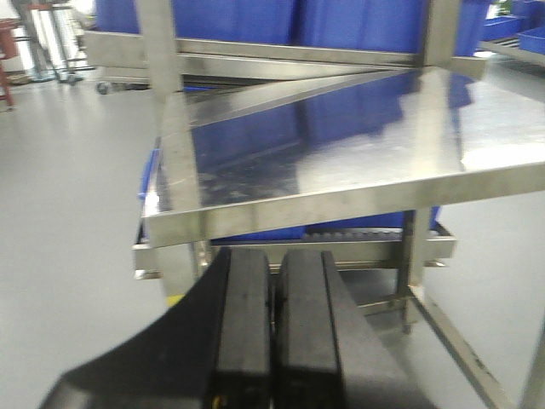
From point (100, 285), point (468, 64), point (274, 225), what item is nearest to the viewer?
point (274, 225)

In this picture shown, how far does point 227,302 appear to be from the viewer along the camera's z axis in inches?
3.49

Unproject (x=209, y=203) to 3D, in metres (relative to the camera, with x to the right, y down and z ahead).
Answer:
(-0.052, 0.017, 0.412)

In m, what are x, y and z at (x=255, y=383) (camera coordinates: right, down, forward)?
(-0.001, 0.033, 0.072)

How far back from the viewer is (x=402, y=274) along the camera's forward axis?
1.29m

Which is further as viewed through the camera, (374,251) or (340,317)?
(374,251)

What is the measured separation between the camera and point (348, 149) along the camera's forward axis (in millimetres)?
516

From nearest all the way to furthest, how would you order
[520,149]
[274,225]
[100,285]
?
[274,225], [520,149], [100,285]

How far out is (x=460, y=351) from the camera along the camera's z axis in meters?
1.05

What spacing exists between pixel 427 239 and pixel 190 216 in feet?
3.28

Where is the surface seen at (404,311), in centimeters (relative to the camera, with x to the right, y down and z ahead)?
(42.6, 38.0, 129.1)

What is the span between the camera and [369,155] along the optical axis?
49.6 centimetres

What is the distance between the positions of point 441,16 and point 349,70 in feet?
0.66

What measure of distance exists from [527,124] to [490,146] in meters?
0.10

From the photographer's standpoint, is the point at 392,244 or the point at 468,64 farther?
the point at 392,244

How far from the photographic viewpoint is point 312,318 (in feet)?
0.28

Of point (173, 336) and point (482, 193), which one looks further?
point (482, 193)

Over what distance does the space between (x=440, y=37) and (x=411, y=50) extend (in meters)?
0.06

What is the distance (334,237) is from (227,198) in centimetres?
93.3

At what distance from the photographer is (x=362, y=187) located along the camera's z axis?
429 millimetres

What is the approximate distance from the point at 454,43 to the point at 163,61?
23.67 inches

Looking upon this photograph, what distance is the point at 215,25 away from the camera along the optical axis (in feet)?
2.86

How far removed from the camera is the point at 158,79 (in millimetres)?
808
